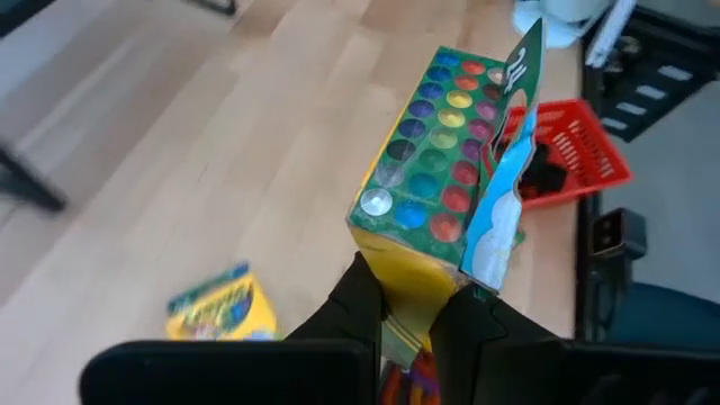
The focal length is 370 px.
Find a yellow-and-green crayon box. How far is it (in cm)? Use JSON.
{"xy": [221, 311], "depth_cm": 28.9}
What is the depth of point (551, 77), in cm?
51.7
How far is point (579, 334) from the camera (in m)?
0.343
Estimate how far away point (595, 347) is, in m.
0.036
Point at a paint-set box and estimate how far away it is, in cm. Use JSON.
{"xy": [419, 230], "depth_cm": 8.0}
